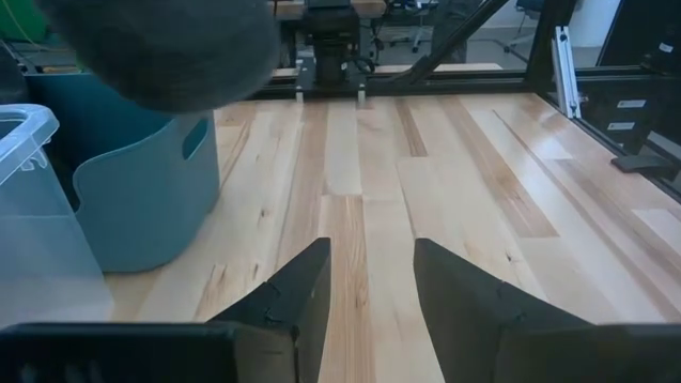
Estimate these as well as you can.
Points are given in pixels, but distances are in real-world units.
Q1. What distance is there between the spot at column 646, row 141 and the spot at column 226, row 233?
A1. around 76.2 cm

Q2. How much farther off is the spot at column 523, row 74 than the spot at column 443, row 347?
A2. around 53.8 cm

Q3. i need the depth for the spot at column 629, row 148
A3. around 64.7 cm

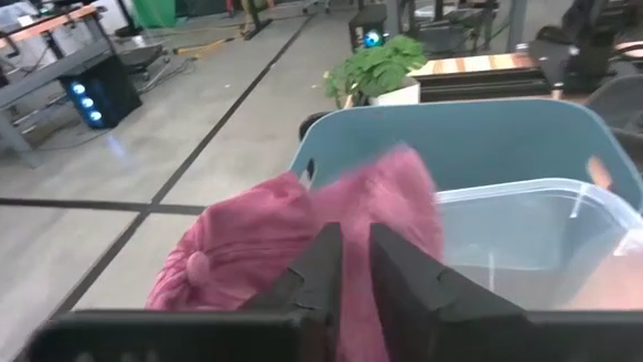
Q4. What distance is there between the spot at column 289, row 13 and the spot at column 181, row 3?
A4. around 159.6 cm

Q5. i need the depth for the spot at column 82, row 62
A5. around 295.8 cm

